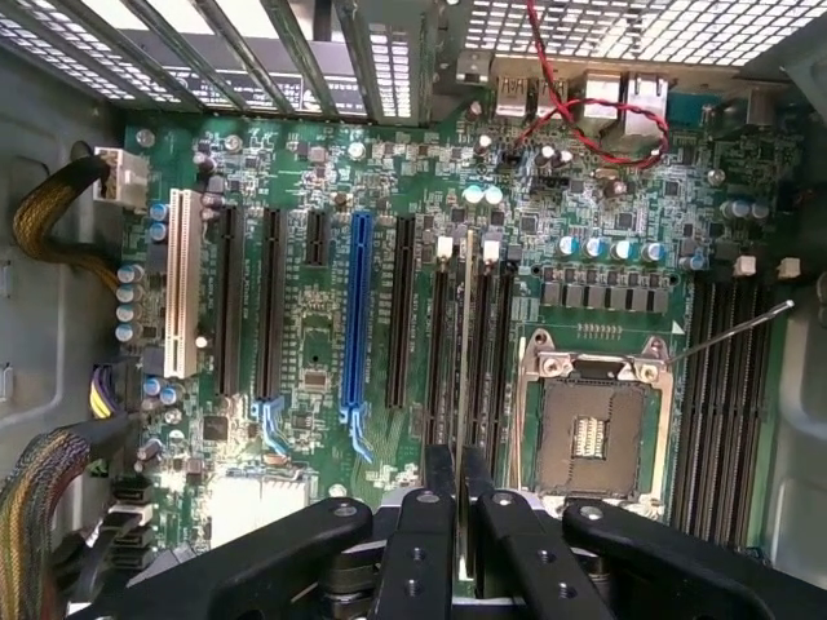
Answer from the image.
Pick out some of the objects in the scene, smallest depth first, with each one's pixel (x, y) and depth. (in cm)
- multicolored cable bundle: [29, 497]; 16.4 cm
- multicolored cable bundle: [34, 221]; 17.2 cm
- multicolored cable bundle: [102, 403]; 20.6 cm
- white expansion slot: [185, 221]; 22.3 cm
- black memory slot: [274, 239]; 22.9 cm
- black expansion slot: [230, 258]; 23.0 cm
- black expansion slot: [317, 242]; 23.0 cm
- blue expansion slot: [268, 413]; 23.1 cm
- black expansion slot: [405, 227]; 23.1 cm
- blue expansion slot: [352, 404]; 23.4 cm
- black memory slot: [441, 279]; 23.8 cm
- black memory slot: [499, 375]; 24.0 cm
- black memory slot: [480, 355]; 24.1 cm
- green motherboard: [323, 305]; 24.1 cm
- black memory slot: [755, 403]; 24.2 cm
- black expansion slot: [722, 404]; 24.5 cm

